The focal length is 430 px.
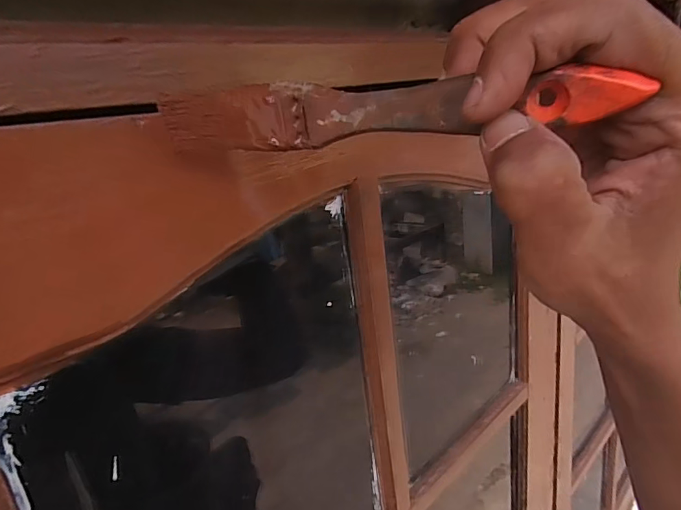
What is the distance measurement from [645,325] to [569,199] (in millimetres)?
71

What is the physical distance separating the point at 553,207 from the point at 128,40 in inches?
7.28

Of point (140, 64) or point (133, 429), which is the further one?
point (133, 429)

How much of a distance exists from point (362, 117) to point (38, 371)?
179 mm

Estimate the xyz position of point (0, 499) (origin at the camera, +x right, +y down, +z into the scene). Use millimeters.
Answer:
(-146, 105, 182)

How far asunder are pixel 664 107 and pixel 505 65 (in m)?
0.042

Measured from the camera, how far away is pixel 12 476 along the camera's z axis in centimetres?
18.8

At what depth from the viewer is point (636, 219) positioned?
12.3cm

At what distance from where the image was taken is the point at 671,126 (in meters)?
0.111

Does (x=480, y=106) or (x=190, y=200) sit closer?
(x=480, y=106)

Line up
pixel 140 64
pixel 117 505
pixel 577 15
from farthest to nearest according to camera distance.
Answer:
pixel 117 505, pixel 140 64, pixel 577 15

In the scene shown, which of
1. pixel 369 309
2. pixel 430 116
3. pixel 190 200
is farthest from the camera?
pixel 369 309

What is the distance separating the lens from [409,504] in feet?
1.320

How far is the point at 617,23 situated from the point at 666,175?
0.042 metres

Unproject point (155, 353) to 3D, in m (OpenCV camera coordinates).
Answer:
(-0.210, 0.111, 0.482)

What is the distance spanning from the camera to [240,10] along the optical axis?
329 mm

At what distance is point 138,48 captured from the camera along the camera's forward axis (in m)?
0.185

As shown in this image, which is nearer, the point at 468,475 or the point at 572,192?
the point at 572,192

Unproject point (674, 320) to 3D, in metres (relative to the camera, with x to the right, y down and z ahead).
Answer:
(0.113, 0.022, 0.147)

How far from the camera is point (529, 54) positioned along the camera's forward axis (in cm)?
10.8

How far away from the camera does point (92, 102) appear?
18.0 centimetres

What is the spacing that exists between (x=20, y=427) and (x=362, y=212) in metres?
0.223

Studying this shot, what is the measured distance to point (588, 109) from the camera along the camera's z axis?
0.116 m
